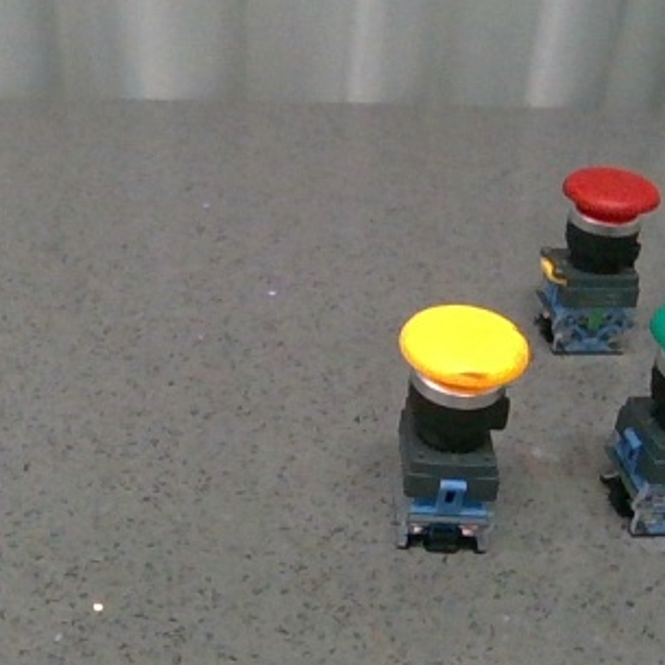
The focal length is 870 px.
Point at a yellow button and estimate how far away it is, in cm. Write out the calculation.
Position in the image: (469, 349)
Edges: (402, 348), (528, 348)
Apparent span = 528 − 402 = 126 px
Real span ≈ 3.8 cm
Depth = focal length × real span / apparent span = 870 × 3.8 / 126 = 26.2 cm
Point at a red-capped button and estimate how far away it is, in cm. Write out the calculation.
Position in the image: (605, 192)
Edges: (565, 195), (659, 195)
Apparent span = 659 − 565 = 94 px
Real span ≈ 3.7 cm
Depth = focal length × real span / apparent span = 870 × 3.7 / 94 = 34.2 cm
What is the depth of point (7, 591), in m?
0.275
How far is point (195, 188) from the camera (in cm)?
54.8
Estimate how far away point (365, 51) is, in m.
0.675
